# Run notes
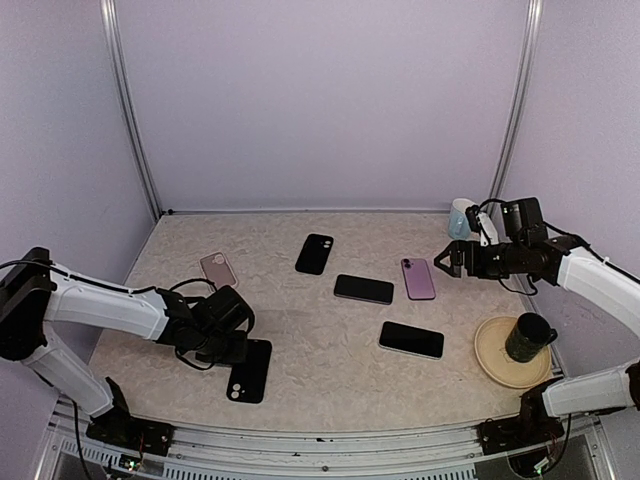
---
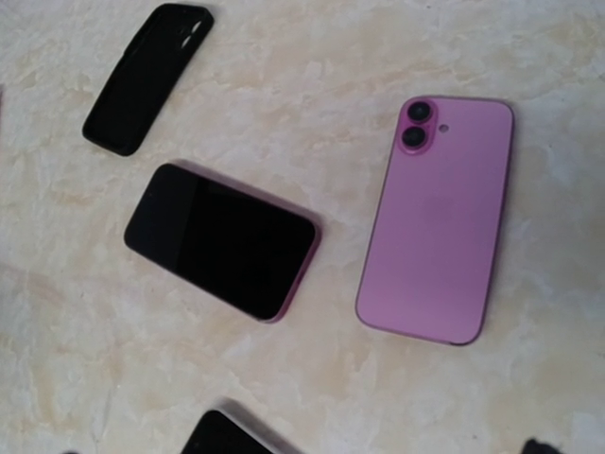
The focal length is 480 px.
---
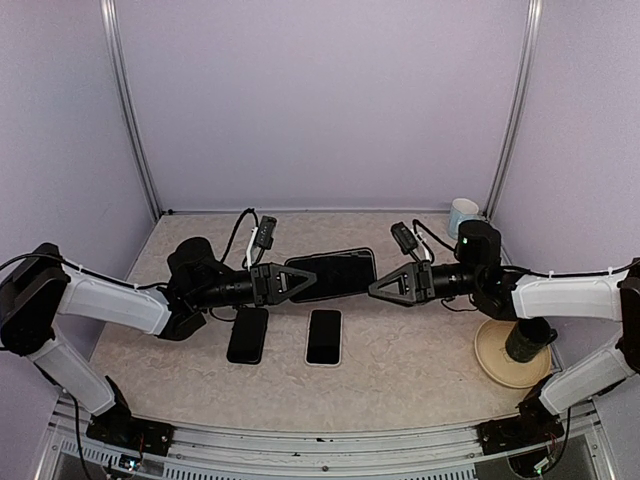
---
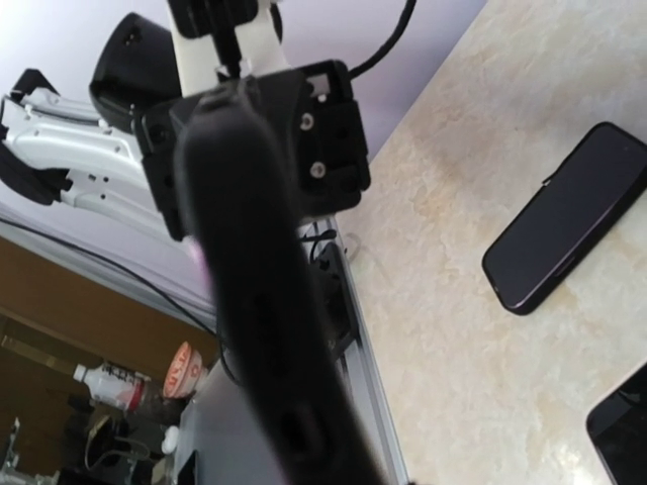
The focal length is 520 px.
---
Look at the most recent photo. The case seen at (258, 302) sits 5.4 centimetres from the camera.
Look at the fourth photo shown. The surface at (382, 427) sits 44.0 centimetres from the camera.
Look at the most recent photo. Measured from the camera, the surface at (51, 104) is 41.6 centimetres away.
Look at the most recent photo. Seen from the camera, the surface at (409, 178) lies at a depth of 61.5 centimetres.
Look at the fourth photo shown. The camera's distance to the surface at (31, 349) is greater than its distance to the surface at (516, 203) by 453.9 centimetres.
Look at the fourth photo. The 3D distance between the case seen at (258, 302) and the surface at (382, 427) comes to 42.2 centimetres.
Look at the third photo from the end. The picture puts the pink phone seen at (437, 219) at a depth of 26.7 centimetres.
